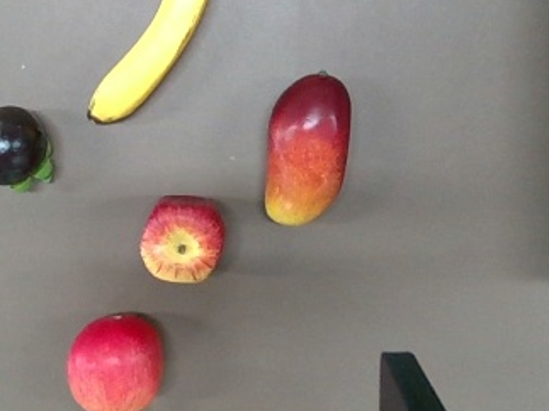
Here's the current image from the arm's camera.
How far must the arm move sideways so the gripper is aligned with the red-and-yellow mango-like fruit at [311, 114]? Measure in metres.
From here, 0.070 m to the right.

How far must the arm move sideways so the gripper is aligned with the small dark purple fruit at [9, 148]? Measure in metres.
From here, 0.158 m to the left.

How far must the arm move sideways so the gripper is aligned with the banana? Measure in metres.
From here, 0.054 m to the left.

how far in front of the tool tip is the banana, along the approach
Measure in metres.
0.352 m along the approach axis.

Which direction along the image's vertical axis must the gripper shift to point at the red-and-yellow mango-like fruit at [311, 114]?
Move up in the image.

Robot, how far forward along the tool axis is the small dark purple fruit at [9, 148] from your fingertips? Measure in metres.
I'd say 0.336 m.

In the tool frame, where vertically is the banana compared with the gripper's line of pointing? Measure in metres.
You need 0.077 m up.

